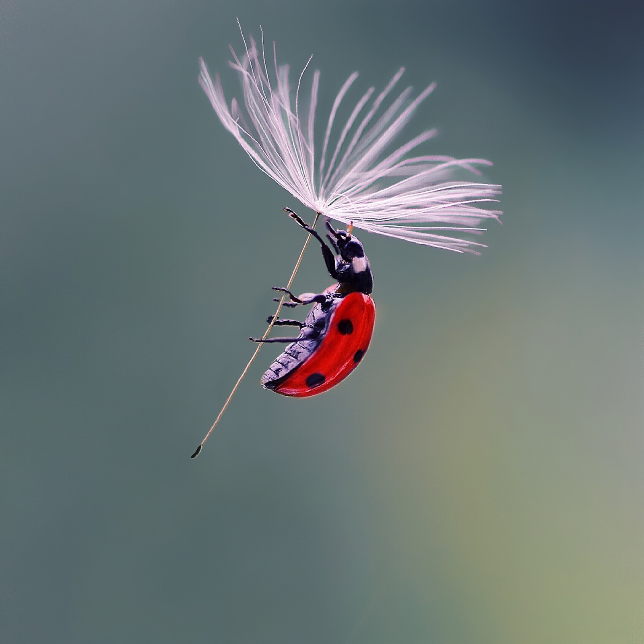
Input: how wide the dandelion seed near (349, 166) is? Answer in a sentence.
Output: The dandelion seed near (349, 166) is roughly 1.4 cm across.
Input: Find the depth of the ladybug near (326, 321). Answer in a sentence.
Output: The distance from the camera to the ladybug near (326, 321) comes out to 3.5 cm.
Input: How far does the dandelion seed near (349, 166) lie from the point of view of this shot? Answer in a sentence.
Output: The camera is separated from the dandelion seed near (349, 166) by 3.7 cm.
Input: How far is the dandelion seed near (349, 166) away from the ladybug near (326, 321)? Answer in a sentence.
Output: Measured in 3D, the distance from the dandelion seed near (349, 166) to the ladybug near (326, 321) is 0.7 cm.
